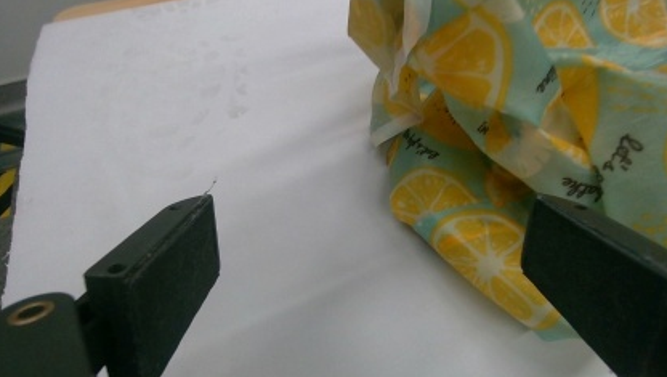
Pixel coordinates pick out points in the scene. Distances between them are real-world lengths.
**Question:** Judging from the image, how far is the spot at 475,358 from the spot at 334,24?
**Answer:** 25.5 cm

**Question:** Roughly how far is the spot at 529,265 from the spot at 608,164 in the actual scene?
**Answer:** 6.2 cm

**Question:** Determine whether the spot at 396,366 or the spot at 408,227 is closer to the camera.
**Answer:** the spot at 396,366

